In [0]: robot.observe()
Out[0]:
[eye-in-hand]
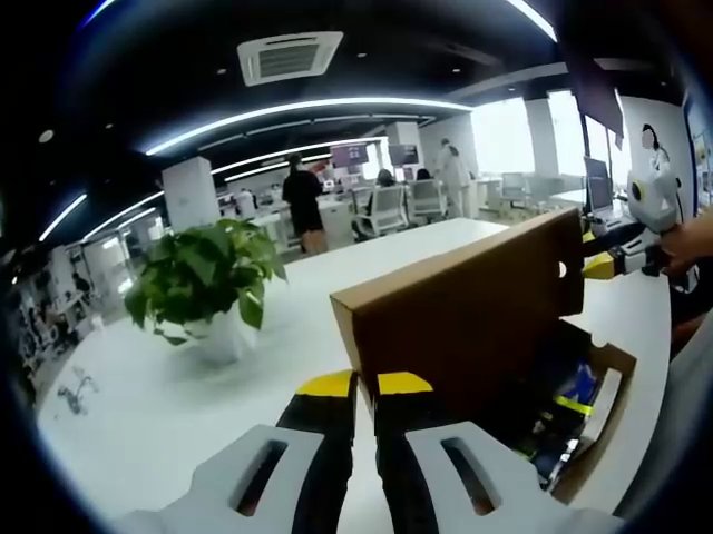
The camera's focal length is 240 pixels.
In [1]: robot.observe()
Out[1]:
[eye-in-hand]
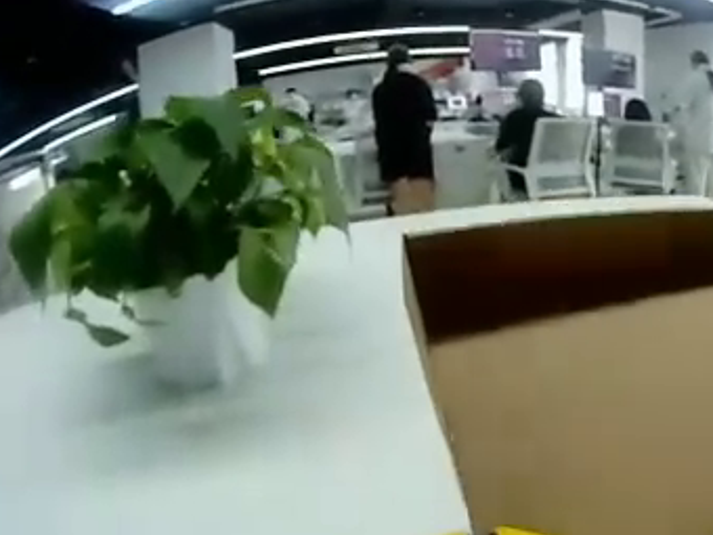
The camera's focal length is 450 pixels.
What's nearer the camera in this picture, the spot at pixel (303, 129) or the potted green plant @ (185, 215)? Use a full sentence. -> The spot at pixel (303, 129) and the potted green plant @ (185, 215) differ in depth, and the closer of them is the potted green plant @ (185, 215).
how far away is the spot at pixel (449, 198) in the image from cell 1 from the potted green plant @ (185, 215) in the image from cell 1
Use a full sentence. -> The distance of the potted green plant @ (185, 215) in the image from cell 1 from the spot at pixel (449, 198) in the image from cell 1 is about 2.79 metres.
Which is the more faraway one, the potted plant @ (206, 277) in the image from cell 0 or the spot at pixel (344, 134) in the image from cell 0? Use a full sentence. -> Of the potted plant @ (206, 277) in the image from cell 0 and the spot at pixel (344, 134) in the image from cell 0, the one sitting further away is the spot at pixel (344, 134) in the image from cell 0.
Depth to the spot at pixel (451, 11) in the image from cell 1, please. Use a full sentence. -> Looking through the camera, the spot at pixel (451, 11) in the image from cell 1 is about 5.73 metres away.
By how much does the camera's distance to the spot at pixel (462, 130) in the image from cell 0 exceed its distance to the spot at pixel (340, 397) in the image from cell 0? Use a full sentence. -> The spot at pixel (462, 130) in the image from cell 0 is more remote from the camera than the spot at pixel (340, 397) in the image from cell 0 by 4.89 metres.
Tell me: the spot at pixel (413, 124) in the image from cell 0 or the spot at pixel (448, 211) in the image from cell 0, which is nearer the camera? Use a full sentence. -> Weighing the spot at pixel (413, 124) in the image from cell 0 against the spot at pixel (448, 211) in the image from cell 0 for camera distance, the nearer is the spot at pixel (448, 211) in the image from cell 0.
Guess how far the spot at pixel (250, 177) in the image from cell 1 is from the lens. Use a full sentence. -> Judging by eye, the spot at pixel (250, 177) in the image from cell 1 is 0.41 metres from the camera.
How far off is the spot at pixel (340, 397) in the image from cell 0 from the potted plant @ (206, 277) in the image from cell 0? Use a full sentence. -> Going straight from the potted plant @ (206, 277) in the image from cell 0 to the spot at pixel (340, 397) in the image from cell 0 covers 0.31 metres.
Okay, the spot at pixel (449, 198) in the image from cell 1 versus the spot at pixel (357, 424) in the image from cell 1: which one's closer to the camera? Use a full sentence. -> Between the spot at pixel (449, 198) in the image from cell 1 and the spot at pixel (357, 424) in the image from cell 1, the one that comes first in depth is the spot at pixel (357, 424) in the image from cell 1.
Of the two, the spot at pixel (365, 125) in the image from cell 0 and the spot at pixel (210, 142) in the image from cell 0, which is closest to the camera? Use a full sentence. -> Weighing the spot at pixel (365, 125) in the image from cell 0 against the spot at pixel (210, 142) in the image from cell 0 for camera distance, the nearer is the spot at pixel (210, 142) in the image from cell 0.
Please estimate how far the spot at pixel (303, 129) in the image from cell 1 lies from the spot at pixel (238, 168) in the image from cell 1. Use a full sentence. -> The 3D distance between the spot at pixel (303, 129) in the image from cell 1 and the spot at pixel (238, 168) in the image from cell 1 comes to 0.12 metres.
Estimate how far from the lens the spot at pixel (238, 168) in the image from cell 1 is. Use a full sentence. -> Judging by eye, the spot at pixel (238, 168) in the image from cell 1 is 0.39 metres from the camera.
